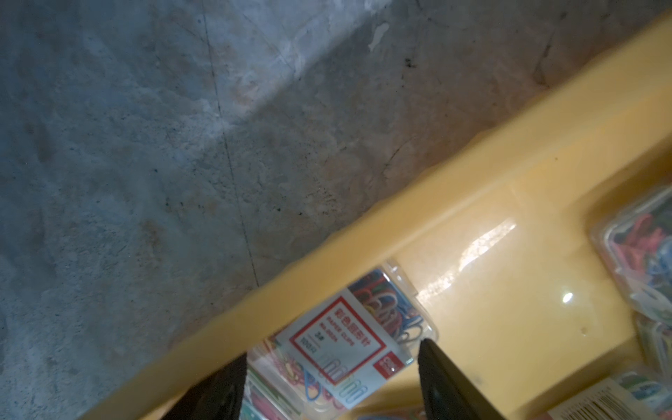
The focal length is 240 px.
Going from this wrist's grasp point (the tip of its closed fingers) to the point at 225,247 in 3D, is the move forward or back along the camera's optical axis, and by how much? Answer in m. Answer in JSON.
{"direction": "forward", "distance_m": 0.027}

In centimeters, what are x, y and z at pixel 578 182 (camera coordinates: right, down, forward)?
(11.0, -1.3, 10.5)

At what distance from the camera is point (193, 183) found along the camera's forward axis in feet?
0.38

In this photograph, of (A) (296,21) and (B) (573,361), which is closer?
(A) (296,21)

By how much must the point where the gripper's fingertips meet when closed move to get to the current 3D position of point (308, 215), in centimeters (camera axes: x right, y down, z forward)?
(-1.2, -5.0, 2.3)

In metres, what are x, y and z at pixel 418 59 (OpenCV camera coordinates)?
(0.037, -0.063, 0.101)

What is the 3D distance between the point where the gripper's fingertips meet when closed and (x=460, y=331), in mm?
73

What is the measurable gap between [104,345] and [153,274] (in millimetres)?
57

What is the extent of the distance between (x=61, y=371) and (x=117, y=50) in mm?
176

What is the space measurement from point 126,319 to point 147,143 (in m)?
0.10

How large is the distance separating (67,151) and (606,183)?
0.824 feet

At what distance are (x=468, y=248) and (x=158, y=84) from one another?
160 mm

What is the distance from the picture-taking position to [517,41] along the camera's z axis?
9.9cm

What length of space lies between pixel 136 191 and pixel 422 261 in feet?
0.48

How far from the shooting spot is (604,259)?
110 millimetres

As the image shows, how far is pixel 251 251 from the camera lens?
12.3 cm

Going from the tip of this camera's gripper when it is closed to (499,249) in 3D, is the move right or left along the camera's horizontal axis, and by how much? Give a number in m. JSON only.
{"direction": "right", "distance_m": 0.080}

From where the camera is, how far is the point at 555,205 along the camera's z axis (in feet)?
0.35

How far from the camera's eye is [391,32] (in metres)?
0.10

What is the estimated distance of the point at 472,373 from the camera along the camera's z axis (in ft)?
0.42

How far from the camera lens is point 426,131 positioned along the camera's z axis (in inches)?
4.24

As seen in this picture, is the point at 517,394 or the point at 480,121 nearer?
the point at 480,121

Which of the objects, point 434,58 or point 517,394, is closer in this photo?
point 434,58

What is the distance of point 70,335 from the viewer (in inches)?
5.38

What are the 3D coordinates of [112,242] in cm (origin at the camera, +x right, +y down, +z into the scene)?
(-11.5, 1.4, 12.4)
